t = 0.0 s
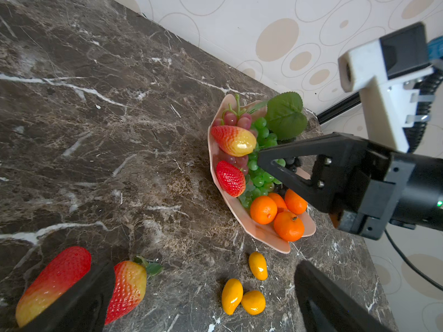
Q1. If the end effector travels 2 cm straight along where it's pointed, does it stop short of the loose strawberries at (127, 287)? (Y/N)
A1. Y

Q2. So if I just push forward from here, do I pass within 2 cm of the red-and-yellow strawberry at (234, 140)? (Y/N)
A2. N

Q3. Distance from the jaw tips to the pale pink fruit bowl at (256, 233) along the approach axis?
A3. 13.6 cm

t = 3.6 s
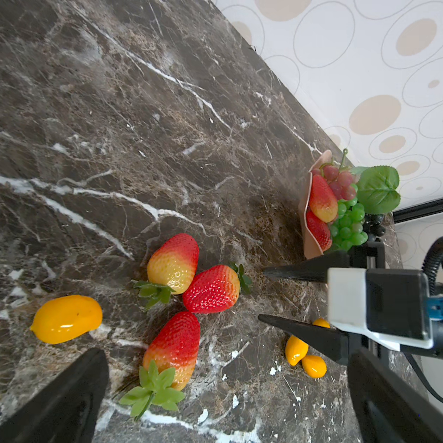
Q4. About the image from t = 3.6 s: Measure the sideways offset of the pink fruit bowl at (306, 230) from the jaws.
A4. 10.8 cm to the right

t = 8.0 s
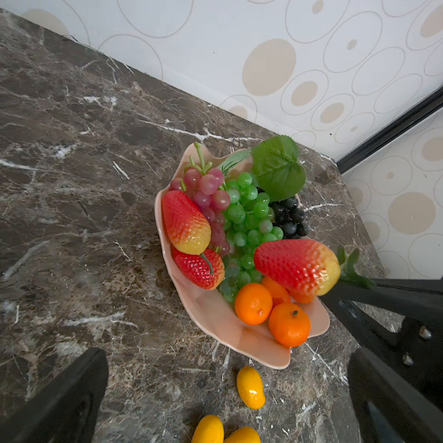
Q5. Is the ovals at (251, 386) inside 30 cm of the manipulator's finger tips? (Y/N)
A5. Y

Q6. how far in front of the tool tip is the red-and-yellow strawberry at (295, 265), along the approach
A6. 7.8 cm

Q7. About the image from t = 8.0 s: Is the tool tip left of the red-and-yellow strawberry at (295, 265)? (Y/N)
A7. Y

